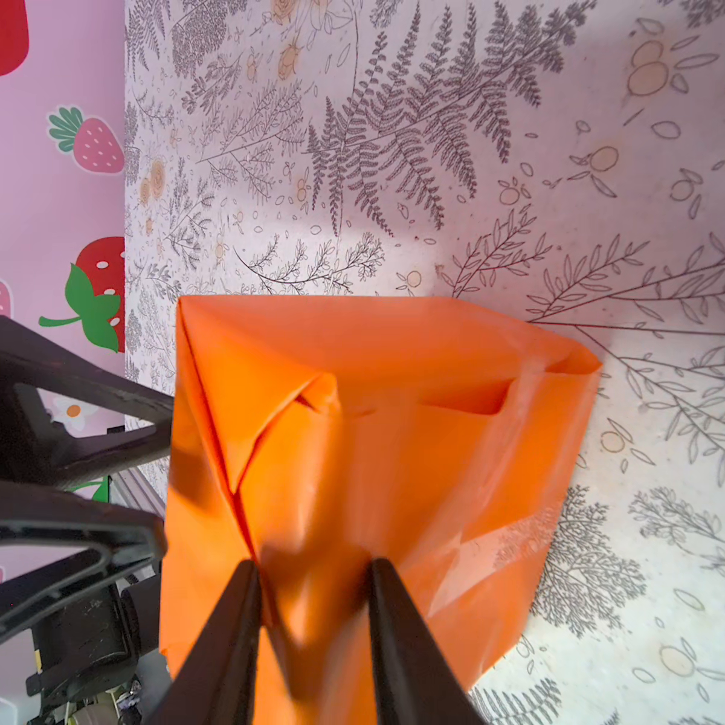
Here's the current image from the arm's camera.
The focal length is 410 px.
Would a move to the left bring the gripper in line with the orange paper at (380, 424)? No
